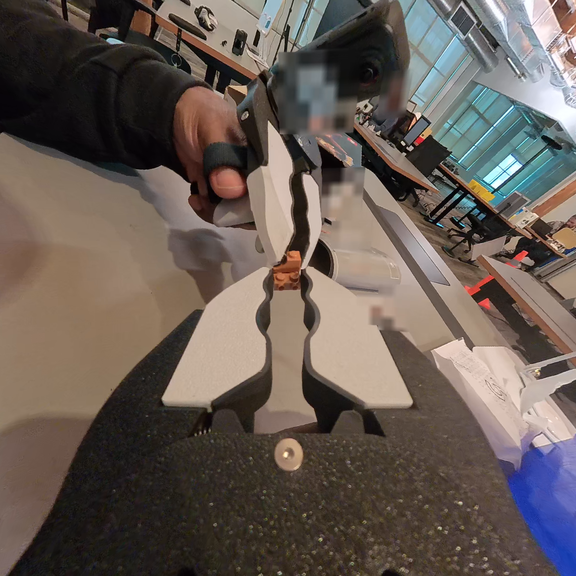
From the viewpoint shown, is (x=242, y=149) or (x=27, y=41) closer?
(x=242, y=149)

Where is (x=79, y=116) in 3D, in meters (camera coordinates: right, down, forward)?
(-0.183, -0.151, 0.213)

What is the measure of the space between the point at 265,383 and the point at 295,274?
0.08 m

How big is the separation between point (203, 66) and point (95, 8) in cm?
217.1

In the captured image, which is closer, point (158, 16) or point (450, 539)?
point (450, 539)

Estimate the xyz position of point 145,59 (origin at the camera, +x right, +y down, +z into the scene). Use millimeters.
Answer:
(-123, -197, 208)

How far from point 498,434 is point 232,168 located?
35.7 cm

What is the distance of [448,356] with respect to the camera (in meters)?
0.32

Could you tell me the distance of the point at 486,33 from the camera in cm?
481.5

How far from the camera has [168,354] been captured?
0.08 meters

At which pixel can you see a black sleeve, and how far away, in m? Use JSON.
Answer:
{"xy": [141, 102], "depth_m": 0.205}

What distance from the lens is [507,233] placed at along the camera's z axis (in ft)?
11.32

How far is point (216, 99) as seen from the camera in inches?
7.51

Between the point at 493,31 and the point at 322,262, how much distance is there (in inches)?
272.58

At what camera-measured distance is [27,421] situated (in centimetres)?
12.1

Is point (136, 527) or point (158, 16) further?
point (158, 16)

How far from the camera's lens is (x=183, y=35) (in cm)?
125.3

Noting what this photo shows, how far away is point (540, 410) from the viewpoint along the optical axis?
348mm

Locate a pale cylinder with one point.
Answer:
(358,268)
